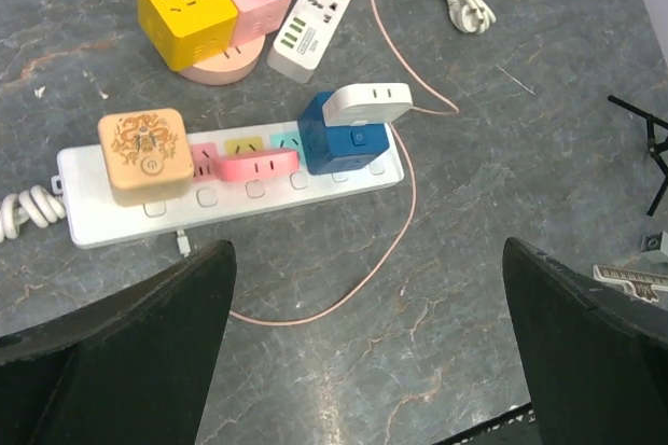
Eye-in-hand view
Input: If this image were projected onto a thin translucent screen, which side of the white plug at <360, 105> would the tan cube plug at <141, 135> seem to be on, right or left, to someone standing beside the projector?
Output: left
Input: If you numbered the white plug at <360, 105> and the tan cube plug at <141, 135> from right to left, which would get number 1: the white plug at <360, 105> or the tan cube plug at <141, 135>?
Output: the white plug
